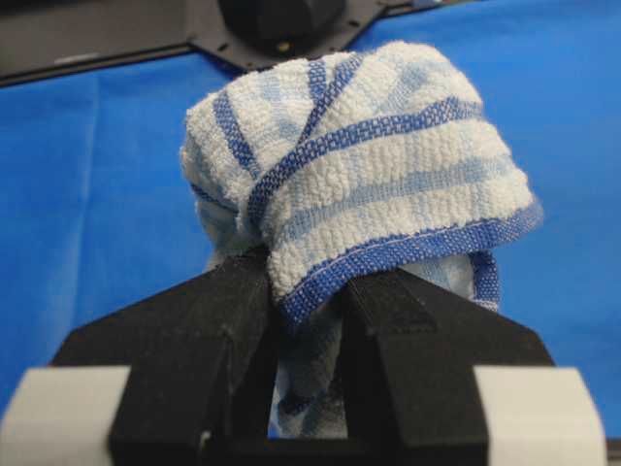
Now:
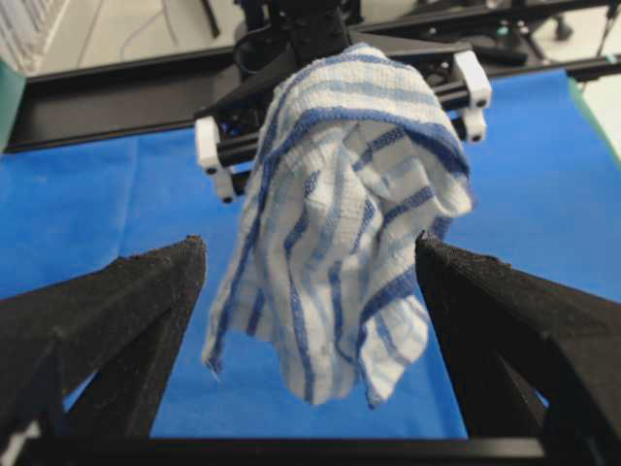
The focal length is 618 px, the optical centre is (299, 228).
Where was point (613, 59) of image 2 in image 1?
out of view
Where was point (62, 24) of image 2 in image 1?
out of view
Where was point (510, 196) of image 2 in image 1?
[555, 154]
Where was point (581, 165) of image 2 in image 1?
out of view
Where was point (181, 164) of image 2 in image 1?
[152, 110]
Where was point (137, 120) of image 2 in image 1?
[96, 49]
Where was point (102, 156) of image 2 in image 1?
[57, 100]
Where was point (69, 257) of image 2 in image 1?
[25, 238]
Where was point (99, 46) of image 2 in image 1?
out of view
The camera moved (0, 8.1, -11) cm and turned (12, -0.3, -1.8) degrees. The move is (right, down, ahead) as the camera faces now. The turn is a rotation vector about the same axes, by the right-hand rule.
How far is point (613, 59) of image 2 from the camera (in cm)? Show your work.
Same point in image 1: out of view, so can't triangulate
Depth by eye ≈ 71.7 cm
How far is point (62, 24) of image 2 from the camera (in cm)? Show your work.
Same point in image 1: out of view, so can't triangulate
Depth by eye ≈ 181.2 cm
